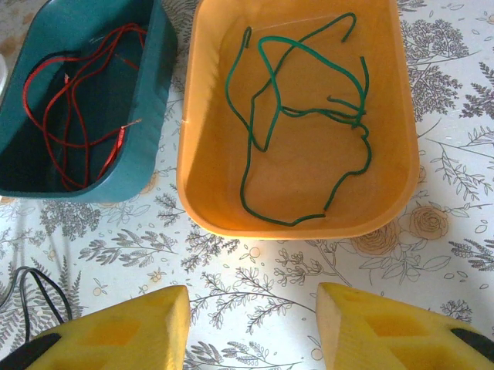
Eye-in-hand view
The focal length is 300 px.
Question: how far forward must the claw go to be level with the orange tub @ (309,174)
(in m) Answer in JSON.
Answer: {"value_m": 0.171}

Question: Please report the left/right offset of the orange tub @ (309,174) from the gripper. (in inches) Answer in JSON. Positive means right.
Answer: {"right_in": 2.1}

